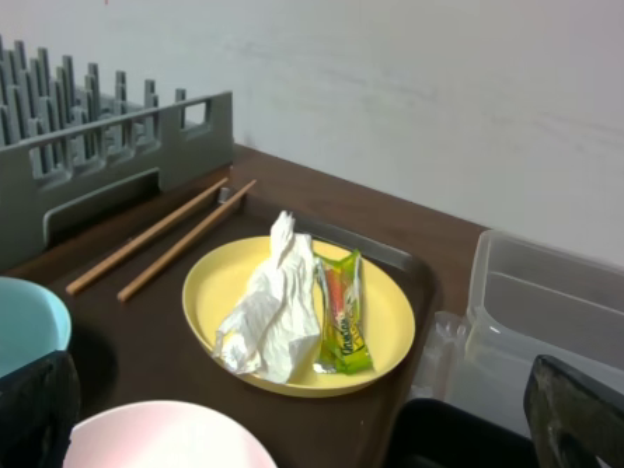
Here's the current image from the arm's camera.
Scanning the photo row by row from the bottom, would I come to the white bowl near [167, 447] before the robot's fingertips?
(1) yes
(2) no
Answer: (1) yes
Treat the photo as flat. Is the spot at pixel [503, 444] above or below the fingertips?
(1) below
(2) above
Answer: (1) below
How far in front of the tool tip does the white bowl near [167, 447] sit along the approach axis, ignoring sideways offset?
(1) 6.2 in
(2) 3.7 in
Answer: (2) 3.7 in
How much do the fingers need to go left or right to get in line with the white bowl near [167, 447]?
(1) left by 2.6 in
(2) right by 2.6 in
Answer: (1) left by 2.6 in
